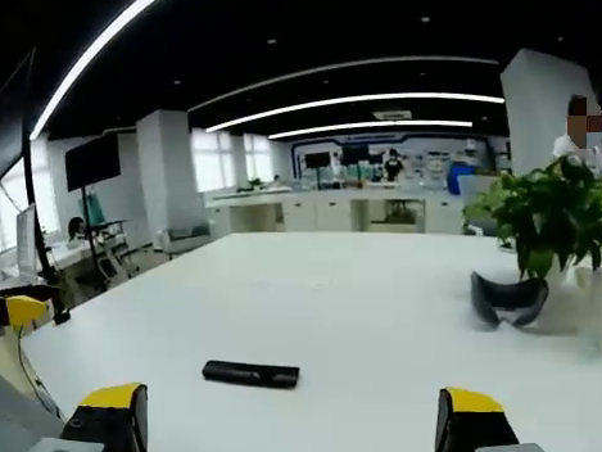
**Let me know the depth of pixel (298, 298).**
Depth: 23.5 inches.

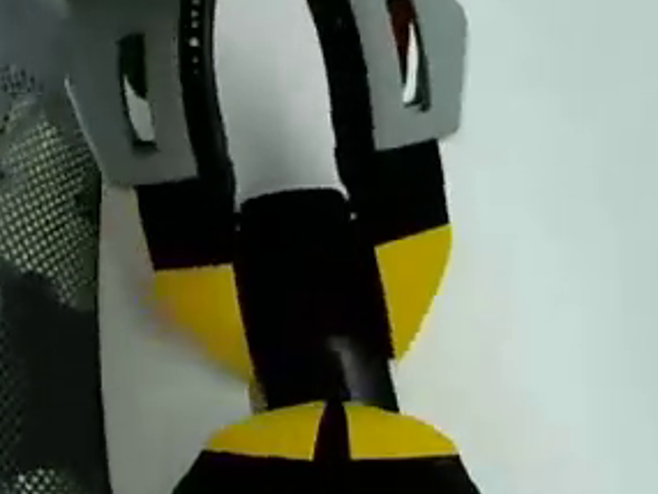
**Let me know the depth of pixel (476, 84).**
Depth: 8.3 inches.

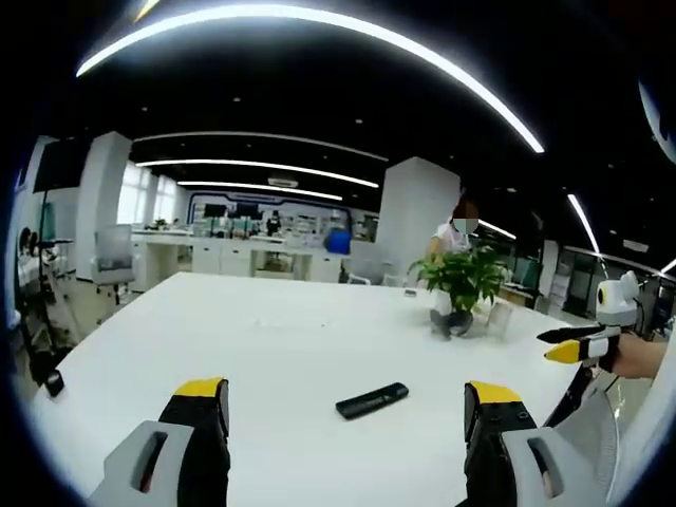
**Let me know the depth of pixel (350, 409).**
Depth: 12.4 inches.

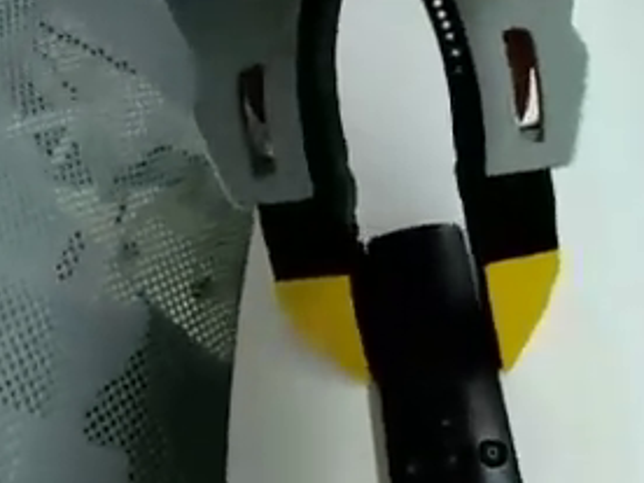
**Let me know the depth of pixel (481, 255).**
Depth: 5.1 inches.

